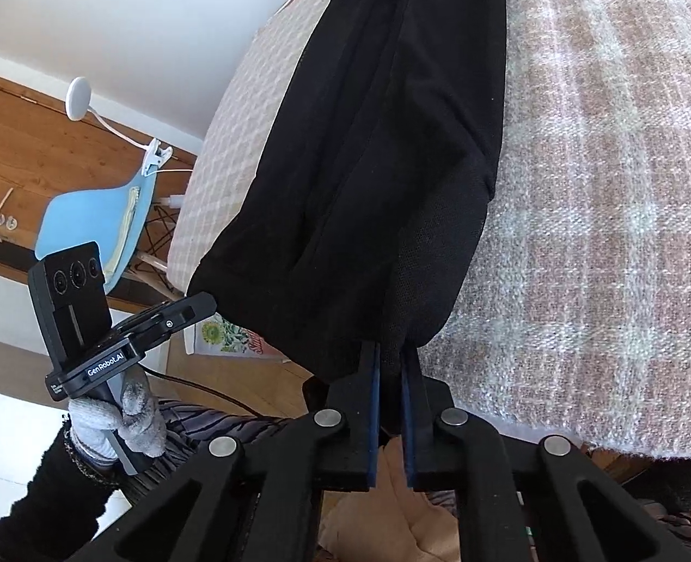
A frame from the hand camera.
Which is farther out, the bed cover at pixel x=653, y=194 or the black trousers at pixel x=380, y=139?
Answer:
the black trousers
Estimate the distance from the camera to the spot at x=432, y=326.
Answer:
about 12.2 cm
Checking: how far is the spot at x=504, y=409 from my camera right now?
Answer:
about 10.6 cm
Measure the straight-line distance from the blue chair at pixel x=97, y=227 to the bed cover at pixel x=653, y=194.
Answer:
about 127.8 cm
I'm trying to figure out if the blue chair at pixel x=97, y=227 or the spot at x=342, y=42 is closer to the camera. Which?
Answer:
the spot at x=342, y=42
From the spot at x=504, y=409, how far is the black trousers at pixel x=380, y=139?
Answer:
about 13.0 cm
